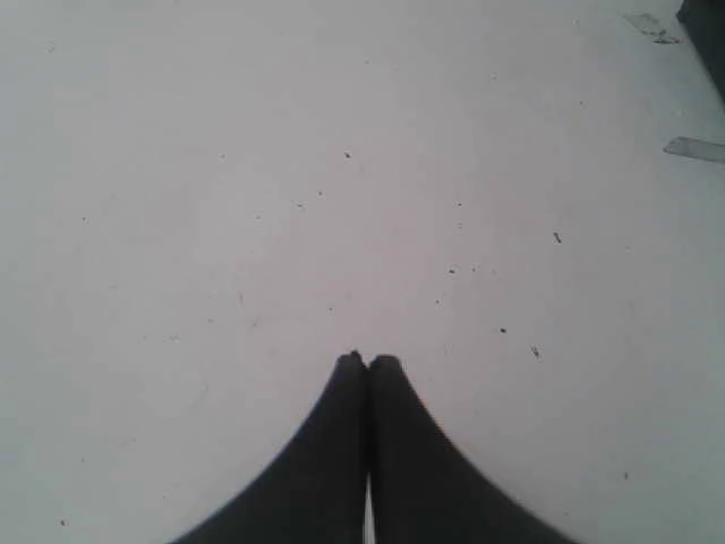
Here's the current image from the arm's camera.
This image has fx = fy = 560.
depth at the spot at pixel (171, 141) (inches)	15
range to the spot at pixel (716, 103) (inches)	16
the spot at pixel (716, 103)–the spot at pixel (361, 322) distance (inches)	13
